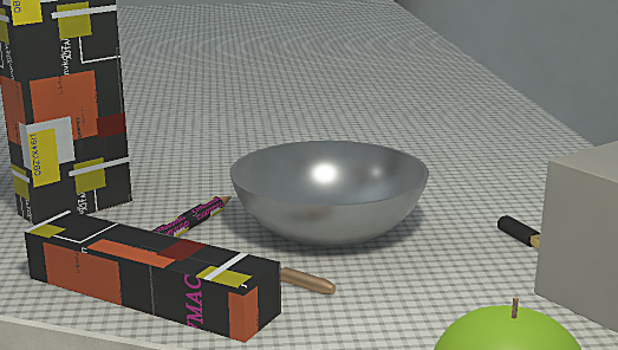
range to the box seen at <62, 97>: 68.3 cm.
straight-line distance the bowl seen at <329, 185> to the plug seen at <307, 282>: 16.7 cm.
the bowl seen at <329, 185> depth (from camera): 74.2 cm.
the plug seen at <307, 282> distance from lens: 58.9 cm.
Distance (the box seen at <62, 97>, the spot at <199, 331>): 25.0 cm.
